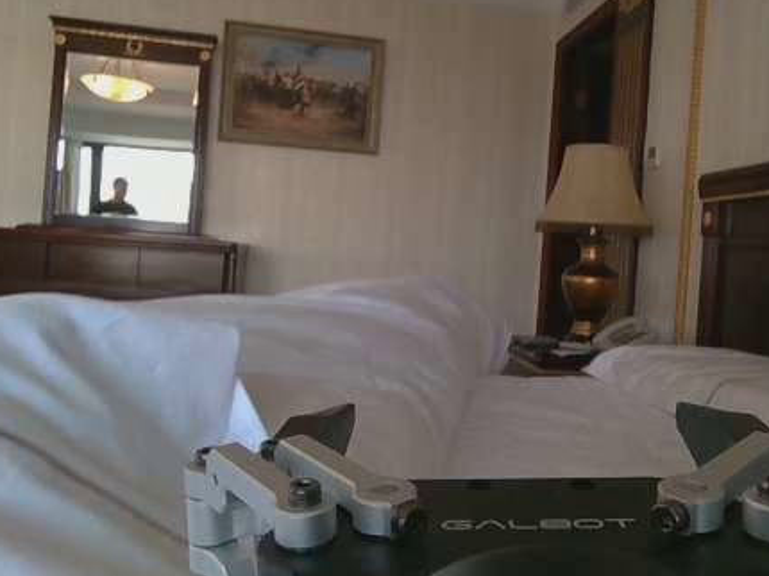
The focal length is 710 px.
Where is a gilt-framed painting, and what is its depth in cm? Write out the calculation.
Pixel: (299, 86)
Endpoints: (224, 80), (379, 94)
Span in the image = sqrt((379 - 224)**2 + (94 - 80)**2) = 156 px
Real span ~ 76.1 cm
Depth = focal length * real span / span in the image = 710 * 76.1 / 156 = 346.4 cm
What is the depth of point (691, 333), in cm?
228.0
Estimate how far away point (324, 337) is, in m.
0.90
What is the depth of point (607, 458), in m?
1.14
